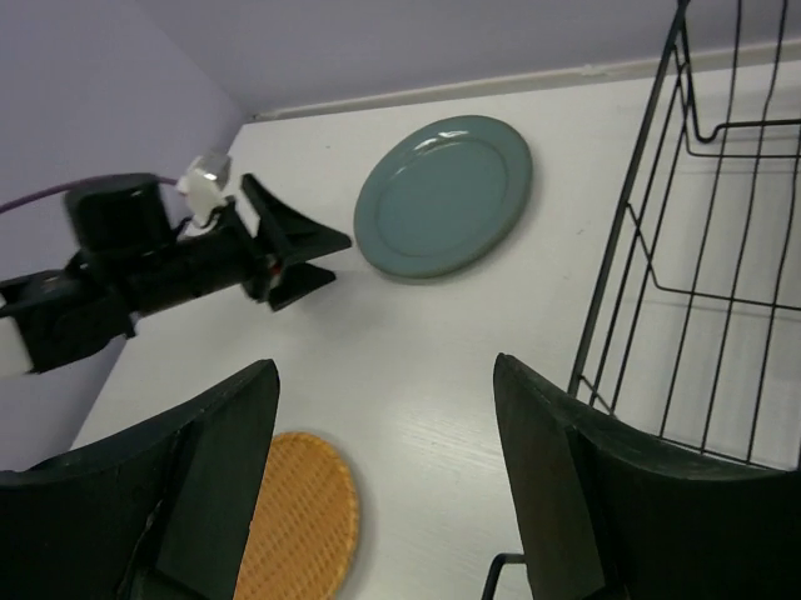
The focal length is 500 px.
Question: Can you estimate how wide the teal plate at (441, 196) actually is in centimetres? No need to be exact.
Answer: My estimate is 22 cm.

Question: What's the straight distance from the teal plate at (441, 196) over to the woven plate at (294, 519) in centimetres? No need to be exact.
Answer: That's roughly 37 cm.

